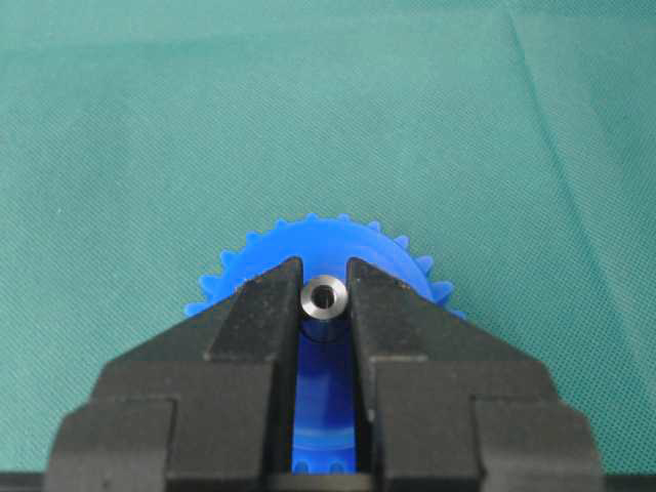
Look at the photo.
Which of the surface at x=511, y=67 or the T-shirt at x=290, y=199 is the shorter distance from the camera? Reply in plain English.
The camera can't see the T-shirt from here.
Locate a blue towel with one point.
I can't find the blue towel in this picture.
How far does the shaft lie from the point of view of this shot? Reply in plain English.
From where the picture was taken, the shaft is about 0.145 m away.
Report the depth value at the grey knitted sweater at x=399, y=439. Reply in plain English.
This photo doesn't show any grey knitted sweater.
